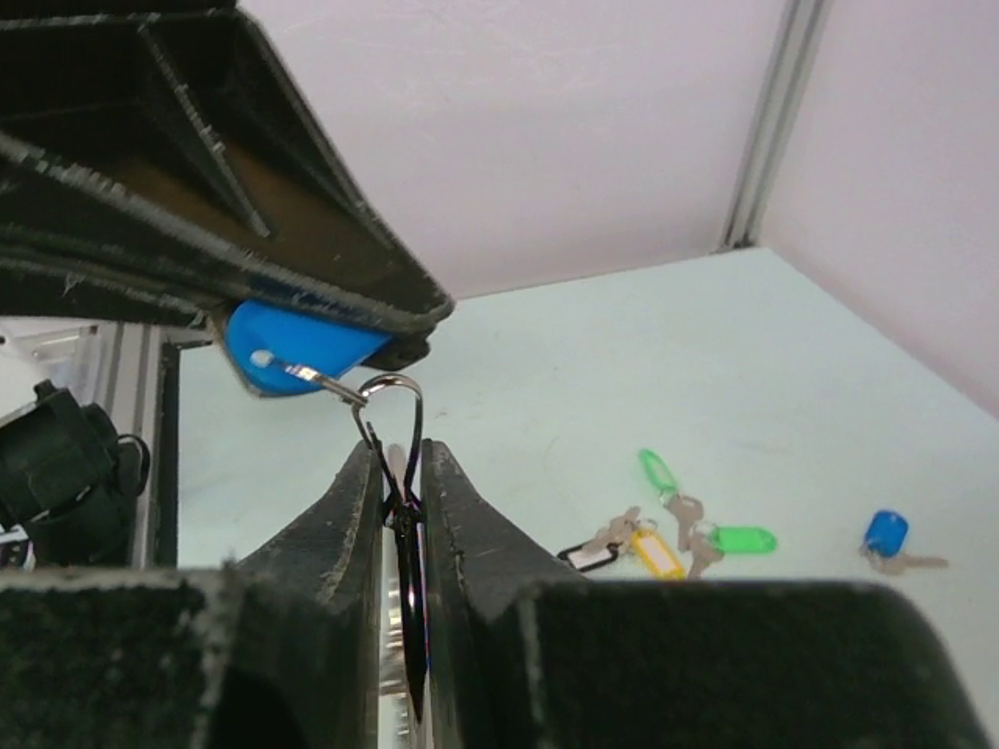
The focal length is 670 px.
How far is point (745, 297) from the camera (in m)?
0.738
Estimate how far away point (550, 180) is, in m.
0.767
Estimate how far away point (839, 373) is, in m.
0.636
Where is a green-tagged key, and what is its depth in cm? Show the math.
Pixel: (739, 539)
Edges: (711, 539), (776, 539)
Apparent size = 776 − 711 = 65 px
Actual size ≈ 4.9 cm
Depth = focal length × actual size ÷ apparent size = 670 × 4.9 ÷ 65 = 50.5 cm
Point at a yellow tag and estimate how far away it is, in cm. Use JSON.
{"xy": [656, 554], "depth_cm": 49.1}
